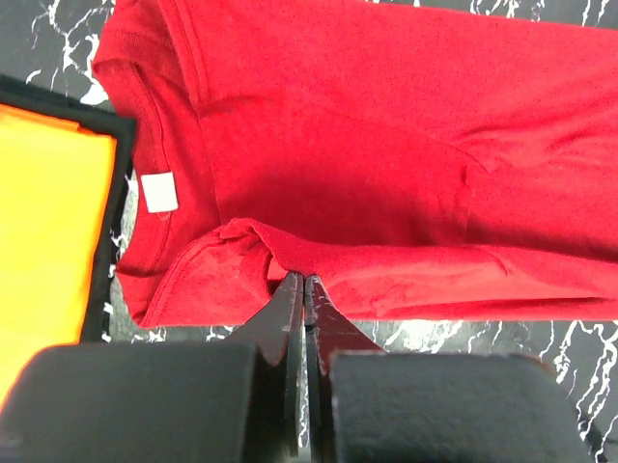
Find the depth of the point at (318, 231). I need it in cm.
28.6 centimeters.
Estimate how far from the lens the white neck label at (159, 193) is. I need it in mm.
263 millimeters.
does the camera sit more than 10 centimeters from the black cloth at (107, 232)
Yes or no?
Yes.
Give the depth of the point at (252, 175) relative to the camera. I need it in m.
0.274 meters.
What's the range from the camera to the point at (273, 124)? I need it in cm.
26.6 centimeters.
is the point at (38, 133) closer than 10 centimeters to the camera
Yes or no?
No.
